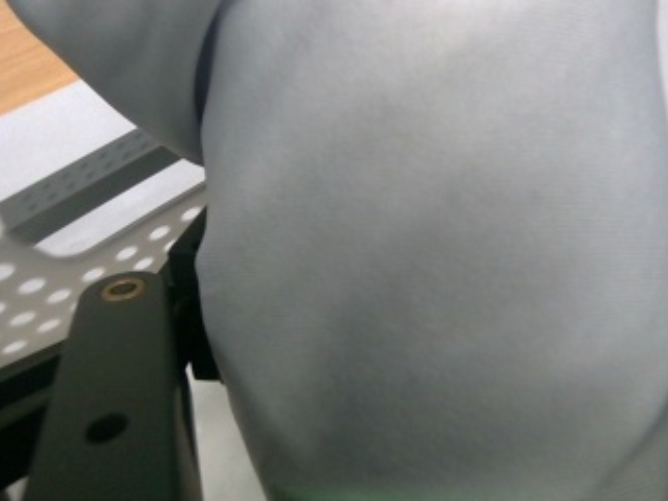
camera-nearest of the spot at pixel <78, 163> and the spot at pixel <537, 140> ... the spot at pixel <537, 140>
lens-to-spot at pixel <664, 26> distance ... 263 millimetres
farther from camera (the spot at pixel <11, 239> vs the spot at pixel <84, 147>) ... the spot at pixel <84, 147>
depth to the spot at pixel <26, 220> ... 143 millimetres
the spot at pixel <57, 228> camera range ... 152 millimetres
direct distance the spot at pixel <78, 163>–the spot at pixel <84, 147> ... 108 millimetres
